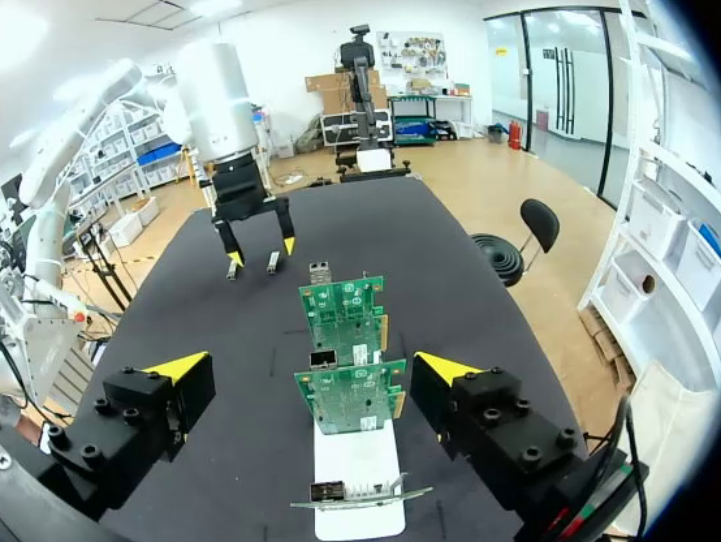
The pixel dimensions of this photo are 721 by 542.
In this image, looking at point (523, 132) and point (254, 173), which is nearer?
point (254, 173)

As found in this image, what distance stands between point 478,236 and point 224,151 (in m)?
1.112

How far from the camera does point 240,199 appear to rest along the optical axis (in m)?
0.348

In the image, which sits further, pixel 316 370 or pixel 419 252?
pixel 419 252

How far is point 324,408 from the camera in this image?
18.1cm

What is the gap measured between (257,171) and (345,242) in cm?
21.3

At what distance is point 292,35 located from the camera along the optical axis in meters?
2.444

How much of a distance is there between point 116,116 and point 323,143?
11.259 ft

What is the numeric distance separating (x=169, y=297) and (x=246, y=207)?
0.813ft

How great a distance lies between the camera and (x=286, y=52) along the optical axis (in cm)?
258.0

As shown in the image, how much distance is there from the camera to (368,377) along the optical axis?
0.158 m

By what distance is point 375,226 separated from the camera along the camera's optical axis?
550 millimetres

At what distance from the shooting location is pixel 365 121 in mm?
2087

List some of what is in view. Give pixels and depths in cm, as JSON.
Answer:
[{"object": "white stand", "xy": [359, 472], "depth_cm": 20.9}]

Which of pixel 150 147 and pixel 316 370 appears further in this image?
pixel 150 147

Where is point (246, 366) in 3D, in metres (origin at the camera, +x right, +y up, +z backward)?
(-0.140, -0.123, -0.312)

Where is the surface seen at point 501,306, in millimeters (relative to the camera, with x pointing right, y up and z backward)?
(206, -52, -359)

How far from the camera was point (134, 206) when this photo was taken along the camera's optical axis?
8.267ft
